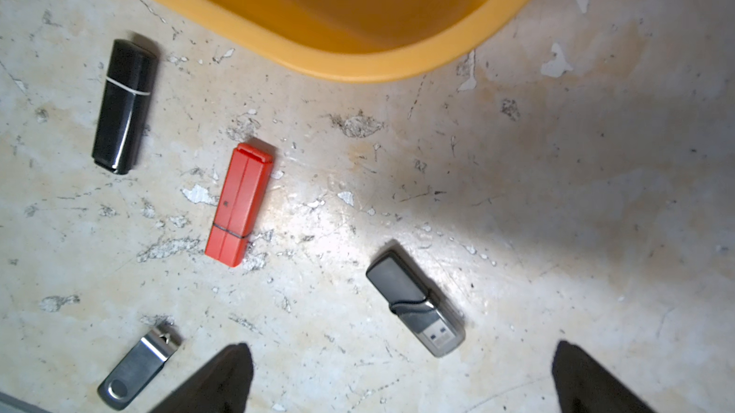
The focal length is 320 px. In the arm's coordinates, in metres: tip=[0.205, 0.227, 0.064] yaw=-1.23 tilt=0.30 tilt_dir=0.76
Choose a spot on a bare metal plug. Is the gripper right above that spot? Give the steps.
Bare metal plug: at (439, 335)
Spot straight below the gripper: (402, 283)
Gap right in the image ≈ 0.018 m
Gap up in the image ≈ -0.024 m
Image right, in the arm's axes = (cos(yaw), sin(yaw)) = (cos(-1.23), sin(-1.23)) = (0.334, -0.942)
Image up, in the arm's axes = (-sin(yaw), cos(yaw)) = (0.942, 0.334)
Move = gap right × image right + gap up × image up = 0.018 × (0.334, -0.942) + (-0.024) × (0.942, 0.334) = (-0.017, -0.025) m
Target = tip + move = (0.205, 0.227) + (-0.017, -0.025) = (0.188, 0.202) m
Length of the move = √((-0.017)² + (-0.025)²) = 0.030 m
Lined up (within 0.02 m)? 0.030 ≥ 0.02, so no
